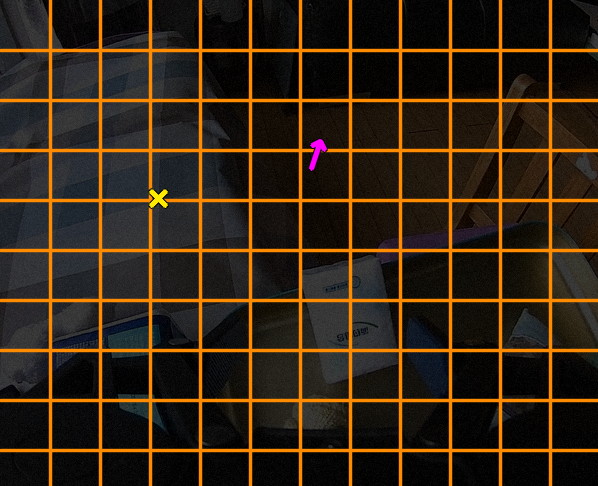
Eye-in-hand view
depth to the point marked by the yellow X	35.6 cm.
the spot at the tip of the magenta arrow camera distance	95.3 cm.
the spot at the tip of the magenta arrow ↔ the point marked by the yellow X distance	66.4 cm.
